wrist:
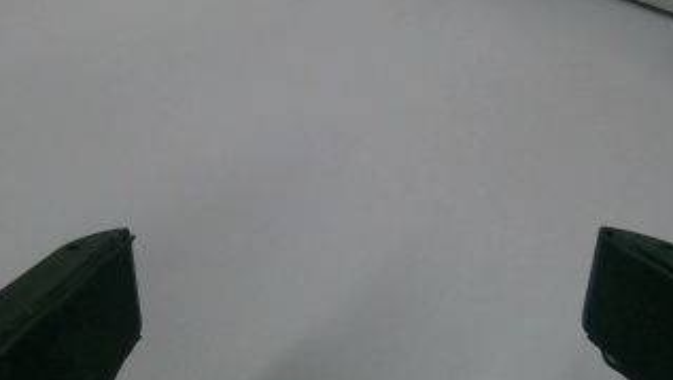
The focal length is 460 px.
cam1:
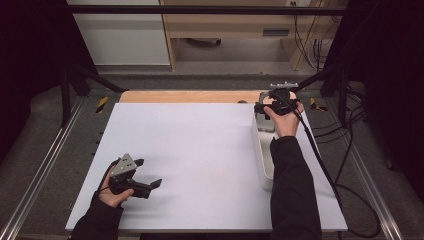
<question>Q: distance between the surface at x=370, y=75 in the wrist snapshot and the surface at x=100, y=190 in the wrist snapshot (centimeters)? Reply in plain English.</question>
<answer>Looks like 14.8 cm.</answer>
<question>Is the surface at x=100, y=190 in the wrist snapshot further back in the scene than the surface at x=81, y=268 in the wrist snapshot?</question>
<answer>Yes.</answer>
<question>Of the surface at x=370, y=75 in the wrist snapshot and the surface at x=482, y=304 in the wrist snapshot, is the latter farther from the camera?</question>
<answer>No.</answer>
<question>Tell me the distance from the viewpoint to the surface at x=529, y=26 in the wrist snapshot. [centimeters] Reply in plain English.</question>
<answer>30.4 cm or so.</answer>
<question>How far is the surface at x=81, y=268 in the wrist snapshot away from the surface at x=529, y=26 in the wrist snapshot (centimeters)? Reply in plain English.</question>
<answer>30.7 cm or so.</answer>
